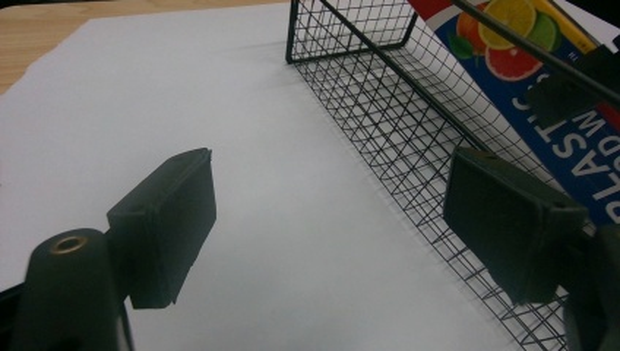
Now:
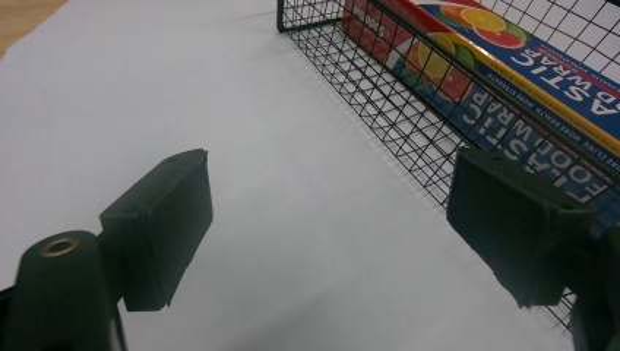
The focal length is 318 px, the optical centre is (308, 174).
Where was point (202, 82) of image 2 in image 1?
[212, 110]
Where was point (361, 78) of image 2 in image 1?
[363, 114]
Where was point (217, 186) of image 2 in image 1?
[221, 215]
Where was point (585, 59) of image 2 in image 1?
hidden
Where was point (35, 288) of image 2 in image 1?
on the gripper
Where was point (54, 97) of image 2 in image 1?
[70, 117]
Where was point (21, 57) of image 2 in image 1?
[40, 75]
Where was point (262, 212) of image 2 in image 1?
[263, 244]
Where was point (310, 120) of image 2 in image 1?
[312, 154]
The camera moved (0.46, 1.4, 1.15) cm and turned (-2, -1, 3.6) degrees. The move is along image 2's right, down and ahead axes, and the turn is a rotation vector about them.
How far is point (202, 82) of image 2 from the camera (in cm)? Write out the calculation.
Same point in image 1: (212, 110)
Lens distortion: small
Without the rotation = (212, 110) rotated by (2, 1, -3.6) degrees = (213, 105)
Parallax in y = 105 − 82 = 23 px
Pixels from centre = 105 − 174 = -69 px
Depth = (focal length × move down − pixels from centre × move ahead) ÷ parallax = (318 × 1.4 − (-69) × 1.15) ÷ 23 = (445.2 − (-79.35)) ÷ 23 = 524.55 ÷ 23 = 22.8 cm
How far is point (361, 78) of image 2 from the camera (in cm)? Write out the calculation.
Same point in image 1: (363, 114)
Lens distortion: small
Without the rotation = (363, 114) rotated by (2, 1, -3.6) degrees = (365, 99)
Parallax in y = 99 − 78 = 21 px
Pixels from centre = 99 − 174 = -75 px
Depth = (focal length × move down − pixels from centre × move ahead) ÷ parallax = (318 × 1.4 − (-75) × 1.15) ÷ 21 = (445.2 − (-86.25)) ÷ 21 = 531.45 ÷ 21 = 25.3 cm
